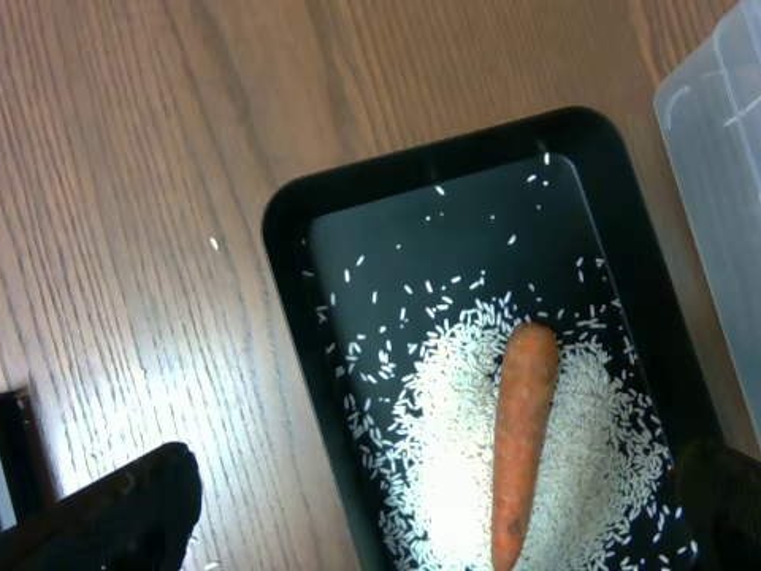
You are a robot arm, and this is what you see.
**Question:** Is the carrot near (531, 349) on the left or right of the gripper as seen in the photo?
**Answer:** right

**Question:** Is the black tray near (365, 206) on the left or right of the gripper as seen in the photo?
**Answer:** left

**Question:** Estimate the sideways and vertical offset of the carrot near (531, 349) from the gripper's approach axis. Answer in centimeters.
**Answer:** right by 4.9 cm / down by 7.1 cm

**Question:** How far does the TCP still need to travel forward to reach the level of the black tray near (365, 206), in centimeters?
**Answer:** ~20.0 cm

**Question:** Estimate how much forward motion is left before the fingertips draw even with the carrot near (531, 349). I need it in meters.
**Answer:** ~0.149 m

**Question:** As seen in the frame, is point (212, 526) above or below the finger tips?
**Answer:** below

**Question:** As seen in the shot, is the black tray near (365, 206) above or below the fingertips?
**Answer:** above

